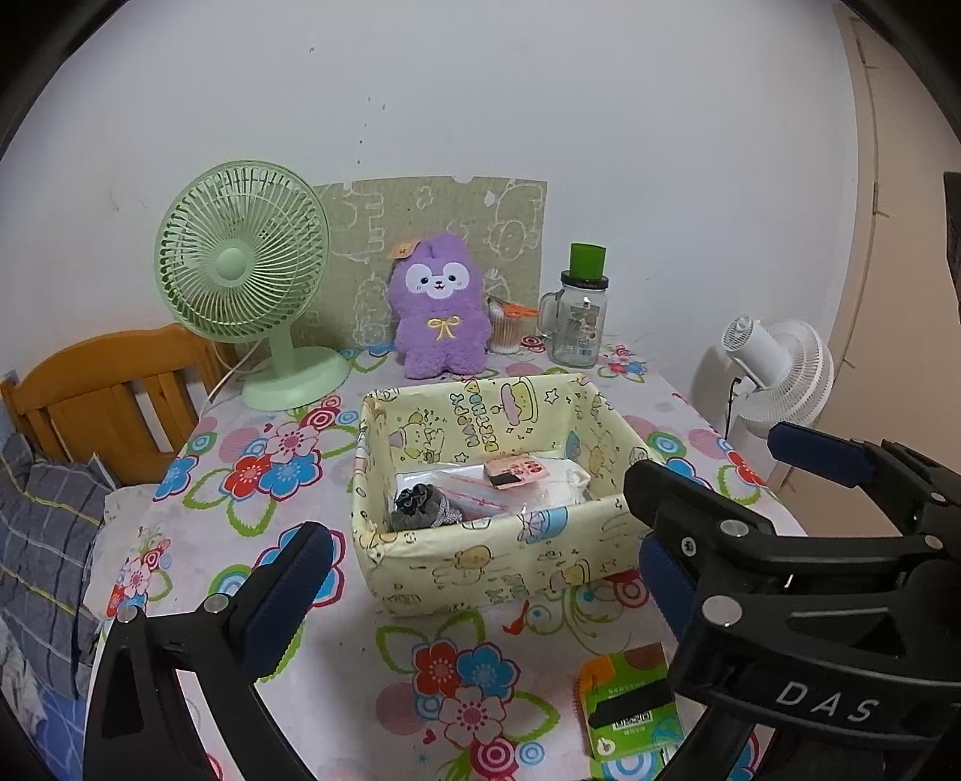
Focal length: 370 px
Would moving the white fan near [785, 359] left or right bring it to the horizontal centre of the image? Answer: left
Down or up in the picture: which way must the green desk fan near [241, 242] go to end up at the yellow cartoon-print box near [472, 421]? Answer: down
Estimate the width of the purple plush: is it below 300 mm? Write 1 for yes and 0 for no. Answer: 1
If the green desk fan near [241, 242] stays put, which way does the white fan near [785, 359] go to reach it, right or left? Answer: left
Which way, left or right, should the white fan near [785, 359] be dragged across the image to reach the yellow cartoon-print box near [472, 421]? Answer: left
Moving the purple plush horizontally to reach the green desk fan near [241, 242]: right or left? Answer: left
